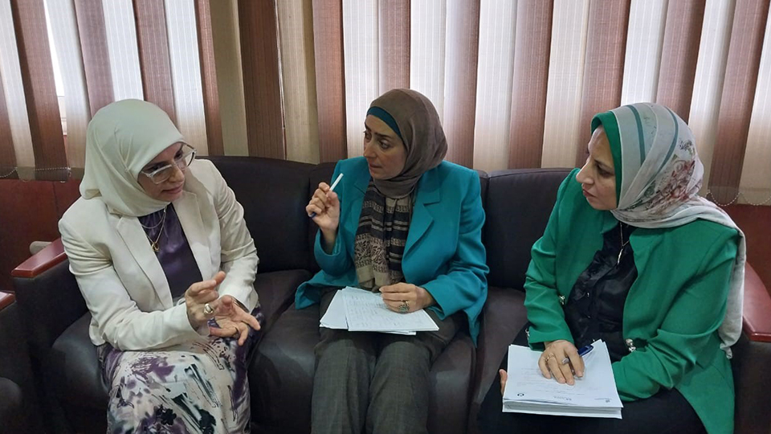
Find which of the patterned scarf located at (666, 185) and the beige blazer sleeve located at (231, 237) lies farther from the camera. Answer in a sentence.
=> The more distant is the beige blazer sleeve.
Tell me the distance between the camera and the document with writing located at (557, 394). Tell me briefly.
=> 1.45 m from the camera.
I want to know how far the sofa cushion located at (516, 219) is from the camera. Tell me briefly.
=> Around 1.99 m.
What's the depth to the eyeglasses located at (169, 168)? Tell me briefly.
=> Approximately 1.64 m.
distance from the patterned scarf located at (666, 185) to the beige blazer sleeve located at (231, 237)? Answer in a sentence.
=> It's about 1.01 m.
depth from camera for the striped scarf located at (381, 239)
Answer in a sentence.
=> The camera is 1.81 m from the striped scarf located at (381, 239).
